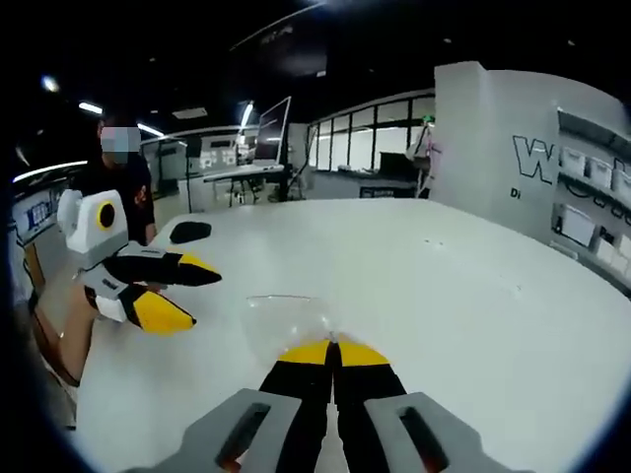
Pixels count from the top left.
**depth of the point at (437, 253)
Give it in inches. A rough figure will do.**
Approx. 15 inches.

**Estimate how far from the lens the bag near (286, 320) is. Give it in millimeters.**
Approx. 194 millimeters.

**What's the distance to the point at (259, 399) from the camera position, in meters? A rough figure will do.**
Approx. 0.05 meters.

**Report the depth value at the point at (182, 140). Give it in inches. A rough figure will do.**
Approx. 141 inches.

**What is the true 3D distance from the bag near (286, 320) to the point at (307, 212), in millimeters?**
Approx. 476 millimeters.

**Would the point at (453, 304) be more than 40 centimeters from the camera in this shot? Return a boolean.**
False

